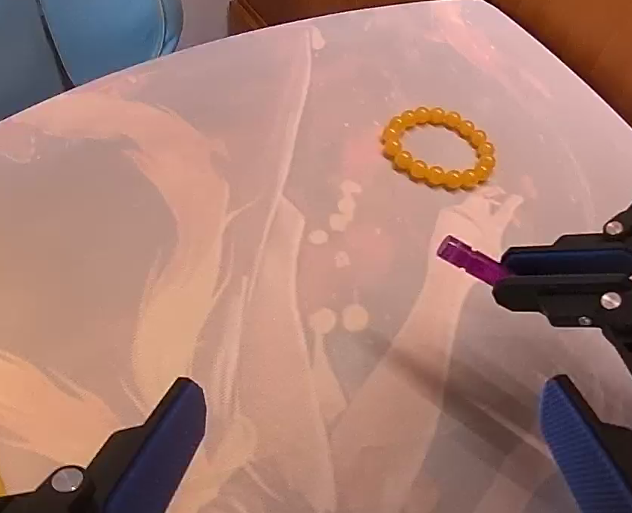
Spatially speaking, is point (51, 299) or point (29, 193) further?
point (29, 193)

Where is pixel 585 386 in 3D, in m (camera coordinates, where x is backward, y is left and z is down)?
(-0.222, -0.150, 0.074)

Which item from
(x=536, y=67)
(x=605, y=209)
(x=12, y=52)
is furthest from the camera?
(x=12, y=52)

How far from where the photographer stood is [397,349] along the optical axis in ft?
0.752

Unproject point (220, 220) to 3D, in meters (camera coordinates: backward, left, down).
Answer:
(-0.261, 0.054, -0.020)

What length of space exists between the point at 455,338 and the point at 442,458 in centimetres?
6.4

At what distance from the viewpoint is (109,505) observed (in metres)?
0.068

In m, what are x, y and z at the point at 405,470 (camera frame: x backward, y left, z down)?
(-0.198, -0.040, 0.100)

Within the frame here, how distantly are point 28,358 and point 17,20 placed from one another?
0.590m

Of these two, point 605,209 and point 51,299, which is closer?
point 51,299

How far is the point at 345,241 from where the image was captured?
260mm

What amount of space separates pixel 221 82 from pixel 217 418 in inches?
9.26

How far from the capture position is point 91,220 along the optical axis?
254 millimetres

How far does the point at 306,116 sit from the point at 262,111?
1.22 inches

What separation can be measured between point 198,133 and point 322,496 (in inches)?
9.07

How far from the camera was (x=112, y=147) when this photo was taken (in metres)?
0.284

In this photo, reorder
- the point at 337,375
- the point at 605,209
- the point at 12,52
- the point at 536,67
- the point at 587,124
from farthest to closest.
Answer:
the point at 12,52 > the point at 536,67 > the point at 587,124 > the point at 605,209 > the point at 337,375

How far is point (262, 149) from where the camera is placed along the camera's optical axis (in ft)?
0.955

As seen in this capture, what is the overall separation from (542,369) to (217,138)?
0.243 metres

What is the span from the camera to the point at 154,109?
11.97 inches

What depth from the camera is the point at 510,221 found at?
0.278m

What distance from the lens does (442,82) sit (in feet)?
1.131

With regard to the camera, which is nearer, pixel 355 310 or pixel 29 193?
pixel 355 310
